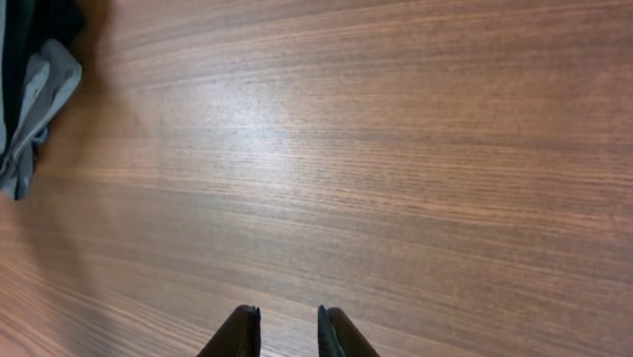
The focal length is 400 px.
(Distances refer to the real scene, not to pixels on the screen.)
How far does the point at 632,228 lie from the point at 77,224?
0.502 meters

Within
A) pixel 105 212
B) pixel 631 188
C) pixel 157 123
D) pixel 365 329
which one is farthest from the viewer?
pixel 105 212

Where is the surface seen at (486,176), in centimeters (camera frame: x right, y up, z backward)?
(10.9, 0.2, -26.3)

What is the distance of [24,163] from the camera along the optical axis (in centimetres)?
47.1

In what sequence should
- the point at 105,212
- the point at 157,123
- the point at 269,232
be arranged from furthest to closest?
the point at 105,212
the point at 157,123
the point at 269,232

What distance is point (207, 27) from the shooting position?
1.201ft

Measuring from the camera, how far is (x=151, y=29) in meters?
0.398

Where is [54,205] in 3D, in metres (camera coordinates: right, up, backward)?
(-0.323, -0.033, -0.461)

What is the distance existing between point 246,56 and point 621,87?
266 mm

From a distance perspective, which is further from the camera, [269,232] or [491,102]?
[269,232]

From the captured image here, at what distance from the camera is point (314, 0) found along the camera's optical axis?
31.9 cm

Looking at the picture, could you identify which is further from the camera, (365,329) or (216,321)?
(216,321)

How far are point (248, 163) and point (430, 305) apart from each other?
18.1 centimetres

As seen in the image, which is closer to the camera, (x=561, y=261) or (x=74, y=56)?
(x=561, y=261)

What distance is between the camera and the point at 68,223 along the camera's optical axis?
1.470 ft

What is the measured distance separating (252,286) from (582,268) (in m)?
0.234

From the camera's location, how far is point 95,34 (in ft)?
1.436

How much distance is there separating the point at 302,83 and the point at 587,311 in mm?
243

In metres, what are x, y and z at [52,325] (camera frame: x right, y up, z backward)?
(-0.322, -0.180, -0.456)

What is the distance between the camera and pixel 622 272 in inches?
9.16

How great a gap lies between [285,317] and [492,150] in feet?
0.656

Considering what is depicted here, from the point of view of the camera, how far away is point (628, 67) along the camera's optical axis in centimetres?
23.5

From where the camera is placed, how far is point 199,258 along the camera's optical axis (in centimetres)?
36.2
